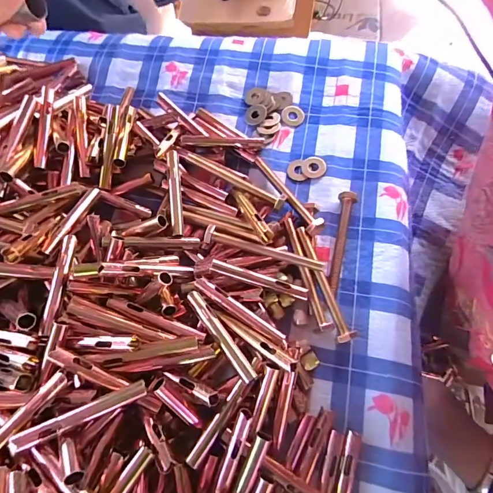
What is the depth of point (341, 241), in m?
0.323
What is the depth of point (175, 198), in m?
0.340
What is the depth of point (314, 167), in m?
0.367
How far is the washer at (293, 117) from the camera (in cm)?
39.8
